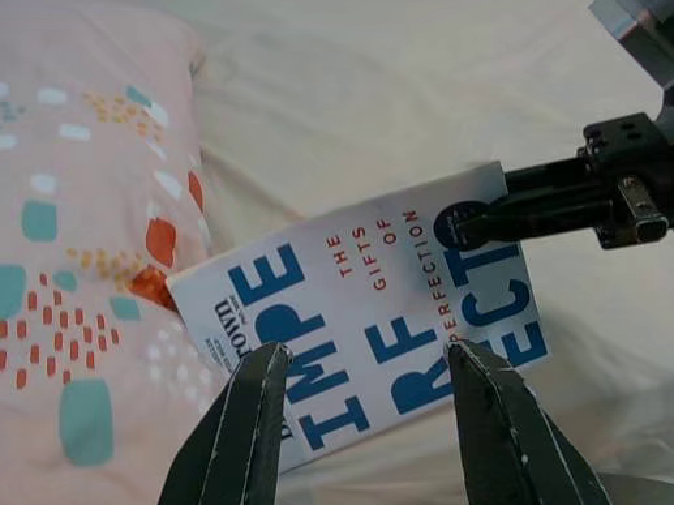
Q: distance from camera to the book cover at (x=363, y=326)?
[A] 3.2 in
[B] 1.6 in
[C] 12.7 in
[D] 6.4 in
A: [C]
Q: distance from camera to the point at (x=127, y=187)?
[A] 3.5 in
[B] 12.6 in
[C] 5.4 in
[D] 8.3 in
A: [B]
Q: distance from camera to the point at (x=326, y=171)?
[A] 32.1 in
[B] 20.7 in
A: [B]
